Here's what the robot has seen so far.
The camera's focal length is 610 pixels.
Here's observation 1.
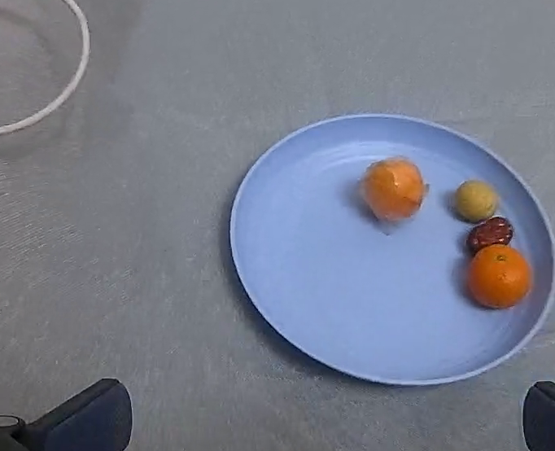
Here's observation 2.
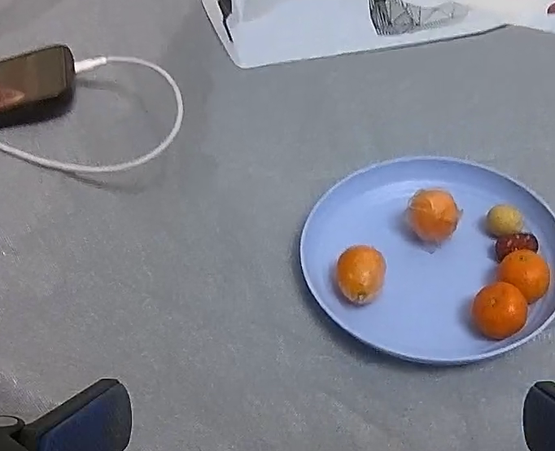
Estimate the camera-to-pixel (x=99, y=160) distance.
35.6 centimetres
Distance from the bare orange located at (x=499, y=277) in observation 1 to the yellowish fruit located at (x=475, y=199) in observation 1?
6.3 centimetres
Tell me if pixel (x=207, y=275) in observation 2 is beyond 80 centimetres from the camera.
no
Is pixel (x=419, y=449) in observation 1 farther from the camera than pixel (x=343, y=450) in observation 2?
no
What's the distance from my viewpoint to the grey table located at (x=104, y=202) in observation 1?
31.5 centimetres
